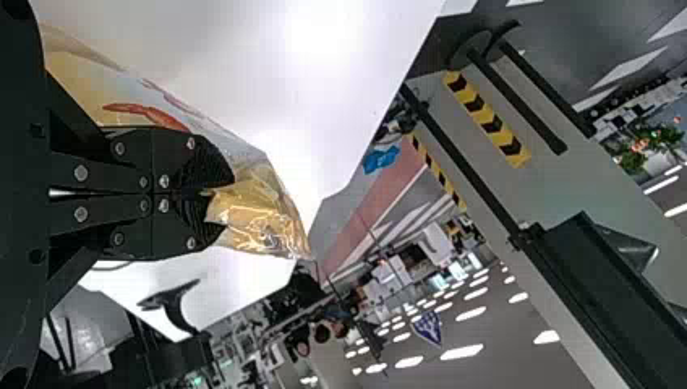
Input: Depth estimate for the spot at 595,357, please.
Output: The camera is 221.6cm from the spot at 595,357.
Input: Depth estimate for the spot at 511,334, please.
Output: 591.0cm, roughly.
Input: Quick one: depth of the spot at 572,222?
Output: That's 141.1cm.
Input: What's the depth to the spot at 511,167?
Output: It's 227.0cm away.
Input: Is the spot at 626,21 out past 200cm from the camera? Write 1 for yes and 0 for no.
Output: 1
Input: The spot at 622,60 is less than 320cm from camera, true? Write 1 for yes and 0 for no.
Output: 0
